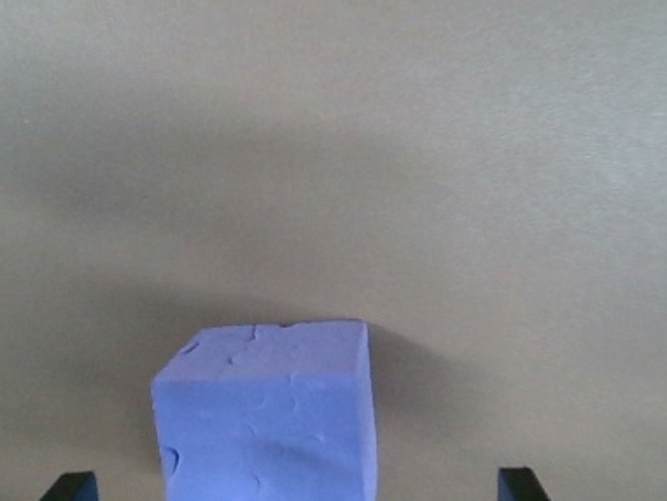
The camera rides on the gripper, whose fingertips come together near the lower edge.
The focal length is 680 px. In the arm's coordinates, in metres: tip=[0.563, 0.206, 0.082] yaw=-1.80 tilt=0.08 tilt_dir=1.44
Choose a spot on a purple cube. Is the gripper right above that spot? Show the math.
Purple cube: pixel (265, 423)
Spot straight below the gripper: (312, 436)
Offset right in the picture: about -0.013 m
Offset up in the picture: about 0.004 m
Picture right, in the arm's axes = (cos(yaw), sin(yaw)) = (cos(-1.80), sin(-1.80)) = (-0.227, -0.974)
Picture up, in the arm's axes = (-sin(yaw), cos(yaw)) = (0.974, -0.227)
Move = offset right * picture right + offset up * picture up = -0.013 * (-0.227, -0.974) + 0.004 * (0.974, -0.227) = (0.007, 0.012) m
Target = tip + move = (0.563, 0.206) + (0.007, 0.012) = (0.570, 0.218) m
Distance to move = sqrt(0.007^2 + 0.012^2) = 0.014 m
Lined up (within 0.02 m)? 0.014 < 0.02, so yes
